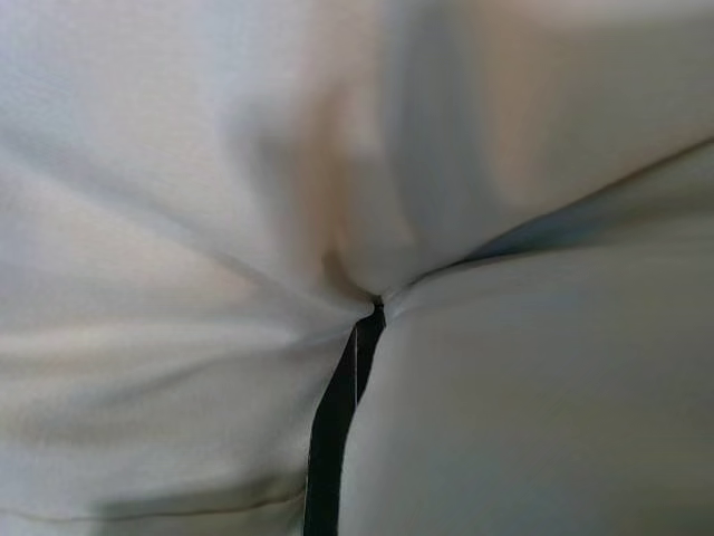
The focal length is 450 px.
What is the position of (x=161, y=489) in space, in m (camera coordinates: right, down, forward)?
(-0.042, 0.049, 0.096)

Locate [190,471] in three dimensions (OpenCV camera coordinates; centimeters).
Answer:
(-3.5, 4.4, 9.5)

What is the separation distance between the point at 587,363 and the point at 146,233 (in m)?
0.075

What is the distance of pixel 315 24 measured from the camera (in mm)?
78

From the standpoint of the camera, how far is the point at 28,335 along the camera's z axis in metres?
0.088

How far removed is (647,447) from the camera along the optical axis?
55 millimetres

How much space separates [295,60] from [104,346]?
0.216 feet

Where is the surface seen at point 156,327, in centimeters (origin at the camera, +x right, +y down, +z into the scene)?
(-3.9, 1.3, 8.9)

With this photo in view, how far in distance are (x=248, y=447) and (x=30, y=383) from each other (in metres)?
0.045

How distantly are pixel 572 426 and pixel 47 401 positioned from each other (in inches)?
3.81

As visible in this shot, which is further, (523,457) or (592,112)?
(592,112)

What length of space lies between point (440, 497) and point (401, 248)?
0.125 ft

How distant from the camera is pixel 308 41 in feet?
0.257

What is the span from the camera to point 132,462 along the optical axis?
9.4cm

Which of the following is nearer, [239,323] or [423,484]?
[423,484]

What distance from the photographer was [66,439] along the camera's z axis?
0.305 feet

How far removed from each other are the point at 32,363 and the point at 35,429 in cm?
1.4

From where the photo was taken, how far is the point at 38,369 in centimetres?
9.0

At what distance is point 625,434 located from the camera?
2.27 inches

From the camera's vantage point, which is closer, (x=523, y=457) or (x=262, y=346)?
(x=523, y=457)

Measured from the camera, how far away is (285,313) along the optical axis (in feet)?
0.287
